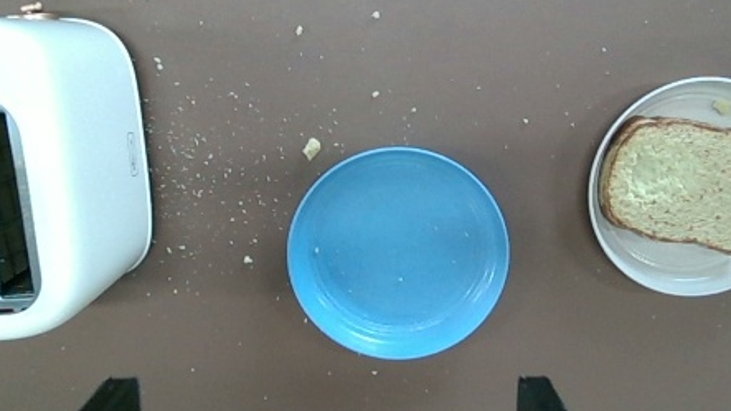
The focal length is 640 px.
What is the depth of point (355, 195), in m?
0.57
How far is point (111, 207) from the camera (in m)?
0.49
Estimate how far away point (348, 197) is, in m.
0.57
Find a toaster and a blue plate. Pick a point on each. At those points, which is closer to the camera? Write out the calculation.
Toaster: at (30, 93), depth ≈ 41.1 cm
Blue plate: at (396, 250), depth ≈ 58.7 cm
Compare the depths: 41.1 < 58.7
Answer: toaster
